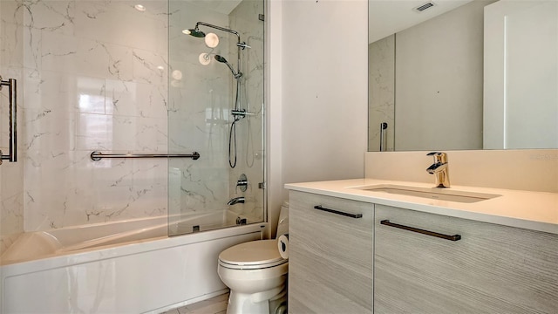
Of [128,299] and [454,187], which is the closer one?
[454,187]

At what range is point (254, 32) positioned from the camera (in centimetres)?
236

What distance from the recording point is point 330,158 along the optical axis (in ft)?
6.06

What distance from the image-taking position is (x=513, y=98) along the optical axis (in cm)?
106

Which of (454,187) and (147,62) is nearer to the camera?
(454,187)

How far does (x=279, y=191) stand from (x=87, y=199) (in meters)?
1.60

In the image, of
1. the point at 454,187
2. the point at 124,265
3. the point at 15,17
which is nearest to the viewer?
the point at 454,187

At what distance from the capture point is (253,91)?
2340 mm

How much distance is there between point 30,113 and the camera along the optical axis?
2070mm

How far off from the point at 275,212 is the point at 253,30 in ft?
5.15

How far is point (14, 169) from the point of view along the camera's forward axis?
1831mm

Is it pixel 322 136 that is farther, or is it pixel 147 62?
pixel 147 62

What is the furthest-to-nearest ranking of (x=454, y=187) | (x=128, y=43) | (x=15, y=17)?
(x=128, y=43) → (x=15, y=17) → (x=454, y=187)

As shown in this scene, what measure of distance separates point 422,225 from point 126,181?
2.42 meters

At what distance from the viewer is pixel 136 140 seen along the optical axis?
246cm

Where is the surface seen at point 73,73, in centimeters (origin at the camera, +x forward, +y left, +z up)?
(222, 167, 68)

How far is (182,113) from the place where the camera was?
2.19 meters

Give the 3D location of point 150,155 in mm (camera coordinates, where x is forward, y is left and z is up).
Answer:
(2453, 1152, 12)

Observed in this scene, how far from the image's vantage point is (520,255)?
0.58m

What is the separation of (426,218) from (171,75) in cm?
209

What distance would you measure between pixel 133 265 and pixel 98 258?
19 cm

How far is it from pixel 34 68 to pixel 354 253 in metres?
2.61

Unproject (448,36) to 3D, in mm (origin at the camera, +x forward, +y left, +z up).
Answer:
(1285, -796, 567)
